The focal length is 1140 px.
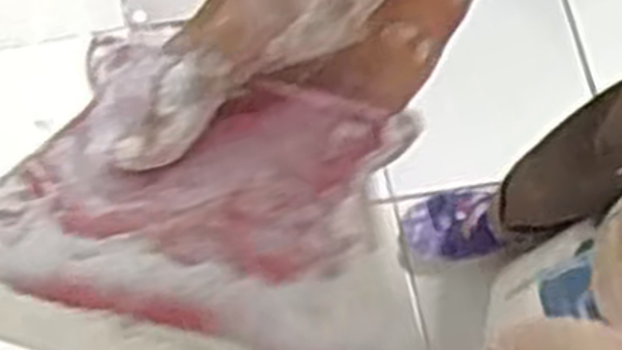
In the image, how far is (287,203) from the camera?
33.0cm

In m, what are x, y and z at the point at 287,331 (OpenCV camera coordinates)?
(-0.006, 0.042, 0.308)

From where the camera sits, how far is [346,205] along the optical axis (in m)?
0.329

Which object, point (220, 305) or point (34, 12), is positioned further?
point (34, 12)

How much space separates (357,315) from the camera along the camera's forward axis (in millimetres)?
309

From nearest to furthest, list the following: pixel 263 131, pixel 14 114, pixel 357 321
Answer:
pixel 357 321 → pixel 263 131 → pixel 14 114

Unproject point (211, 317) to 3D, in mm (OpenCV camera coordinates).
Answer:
(-27, 39, 310)

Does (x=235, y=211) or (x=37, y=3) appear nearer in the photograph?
(x=235, y=211)

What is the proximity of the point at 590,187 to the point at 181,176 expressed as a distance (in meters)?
0.776

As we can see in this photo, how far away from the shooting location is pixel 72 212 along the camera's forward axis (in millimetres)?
325

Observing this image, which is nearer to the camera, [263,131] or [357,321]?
[357,321]

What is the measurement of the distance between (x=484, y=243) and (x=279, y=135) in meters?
1.064

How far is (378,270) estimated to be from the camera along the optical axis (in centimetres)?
31.7

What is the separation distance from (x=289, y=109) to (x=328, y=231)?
0.043 meters

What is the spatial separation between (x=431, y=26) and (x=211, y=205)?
0.098 meters

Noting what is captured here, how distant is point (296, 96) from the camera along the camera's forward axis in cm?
34.9

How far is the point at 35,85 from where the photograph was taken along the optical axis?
58.12 inches

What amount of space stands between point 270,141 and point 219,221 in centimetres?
3.1

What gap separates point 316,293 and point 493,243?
1084 mm

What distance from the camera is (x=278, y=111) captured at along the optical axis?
34.6 centimetres

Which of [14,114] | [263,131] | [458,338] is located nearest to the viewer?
[263,131]

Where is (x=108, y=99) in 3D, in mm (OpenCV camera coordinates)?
(-62, -23, 347)

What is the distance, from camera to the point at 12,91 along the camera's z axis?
57.86 inches
